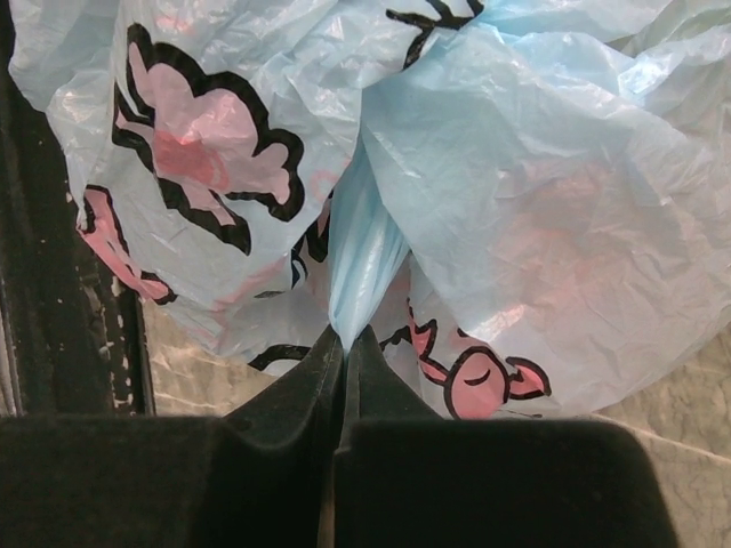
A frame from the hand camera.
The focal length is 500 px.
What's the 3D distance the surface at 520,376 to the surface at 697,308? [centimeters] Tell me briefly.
The surface at 520,376 and the surface at 697,308 sit about 4.5 centimeters from each other.
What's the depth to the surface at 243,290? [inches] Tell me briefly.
Measured from the camera, the surface at 243,290 is 4.5 inches away.
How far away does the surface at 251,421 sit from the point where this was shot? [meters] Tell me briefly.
The z-distance from the camera to the surface at 251,421 is 0.076 meters.
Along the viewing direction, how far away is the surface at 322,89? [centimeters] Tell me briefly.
From the lens, the surface at 322,89 is about 8.7 centimeters away.
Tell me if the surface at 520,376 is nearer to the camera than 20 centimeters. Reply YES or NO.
YES
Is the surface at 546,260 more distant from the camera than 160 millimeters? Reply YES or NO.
NO
